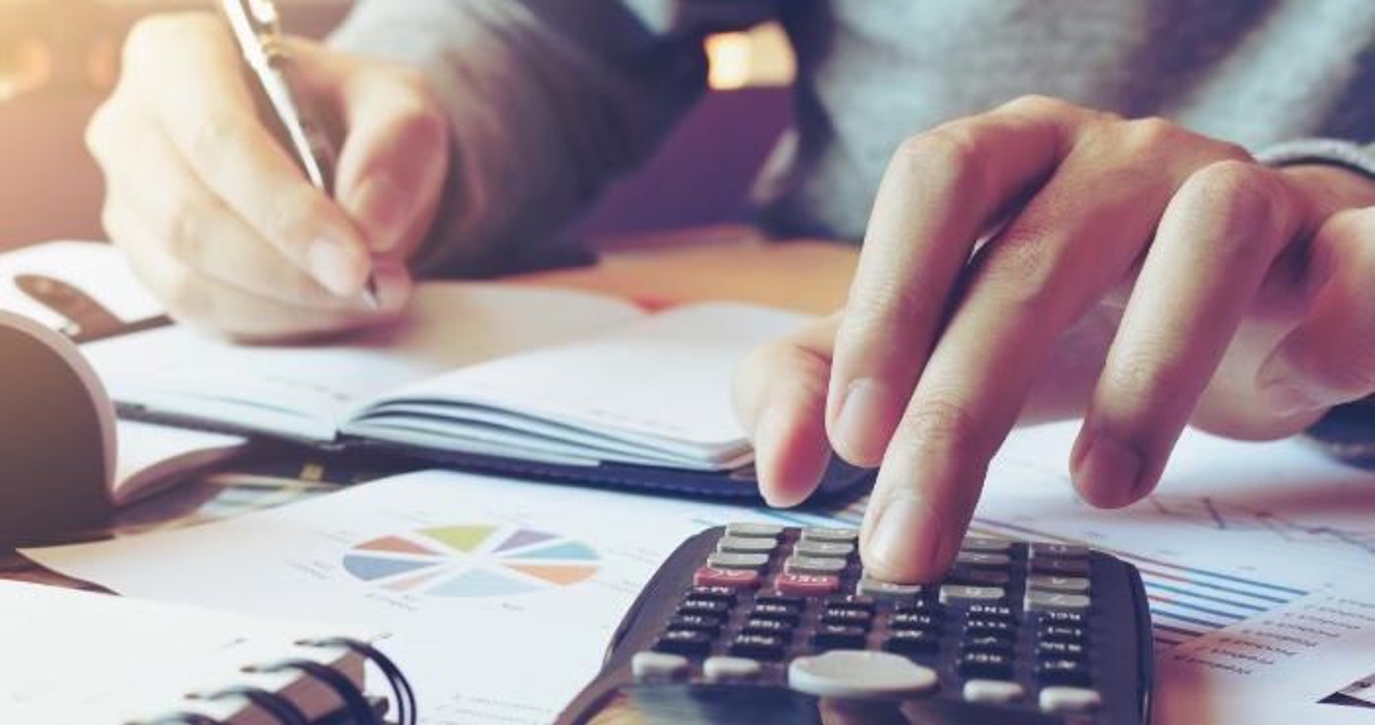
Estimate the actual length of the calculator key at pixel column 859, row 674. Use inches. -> I make the calculator key at pixel column 859, row 674 about 0.9 inches.
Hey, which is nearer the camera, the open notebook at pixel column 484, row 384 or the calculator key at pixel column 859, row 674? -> Should be the calculator key.
